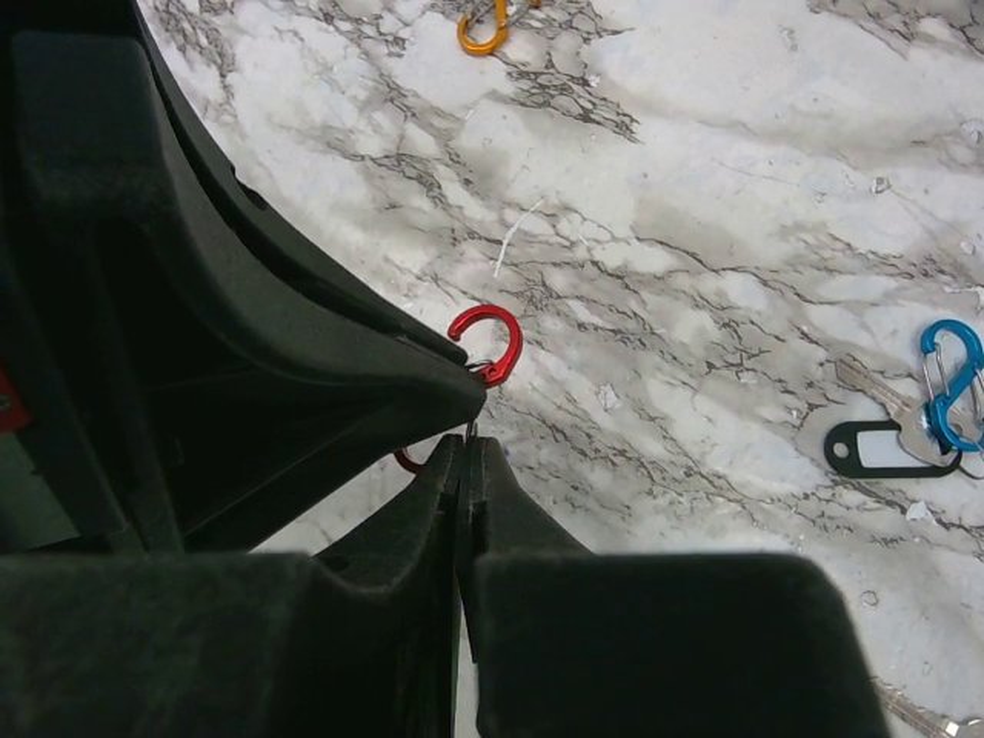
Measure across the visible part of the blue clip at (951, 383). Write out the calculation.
Actual size ≈ 4.9 cm
Edge pixels: (951, 320), (951, 445)
Apparent size = 445 - 320 = 125 px
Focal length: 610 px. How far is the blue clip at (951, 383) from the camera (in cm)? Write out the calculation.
Distance = focal length · actual size / apparent size = 610 · 4.9 / 125 = 23.9 cm
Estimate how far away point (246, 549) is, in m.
0.126
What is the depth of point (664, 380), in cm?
24.7
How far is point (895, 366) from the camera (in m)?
0.236
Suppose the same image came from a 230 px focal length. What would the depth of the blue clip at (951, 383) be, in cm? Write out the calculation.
Distance = focal length · actual size / apparent size = 230 · 4.9 / 125 = 9.0 cm
